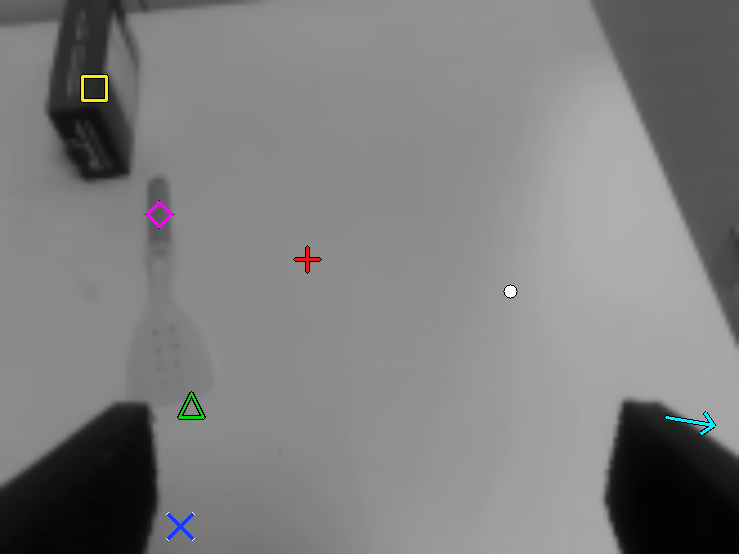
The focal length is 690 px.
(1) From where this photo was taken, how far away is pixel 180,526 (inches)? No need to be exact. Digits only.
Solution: 14
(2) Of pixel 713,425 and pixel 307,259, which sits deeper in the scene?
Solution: pixel 307,259
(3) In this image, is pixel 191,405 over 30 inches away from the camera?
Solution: no
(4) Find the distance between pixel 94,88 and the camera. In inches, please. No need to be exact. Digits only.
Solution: 18
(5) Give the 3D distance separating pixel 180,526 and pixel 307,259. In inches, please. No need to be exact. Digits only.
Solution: 7
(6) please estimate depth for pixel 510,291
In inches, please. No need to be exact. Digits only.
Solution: 17
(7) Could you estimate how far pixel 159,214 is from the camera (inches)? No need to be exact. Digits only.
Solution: 18
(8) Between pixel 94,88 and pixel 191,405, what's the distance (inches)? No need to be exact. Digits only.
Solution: 9
